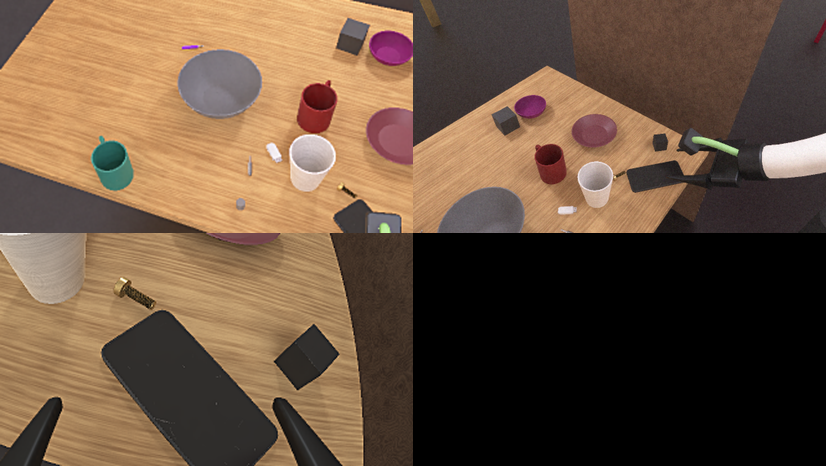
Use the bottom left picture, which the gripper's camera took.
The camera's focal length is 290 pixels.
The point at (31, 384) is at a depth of 20.7 centimetres.
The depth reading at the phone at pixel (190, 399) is 22.8 centimetres.
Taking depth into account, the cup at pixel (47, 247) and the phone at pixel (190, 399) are 16.0 centimetres apart.
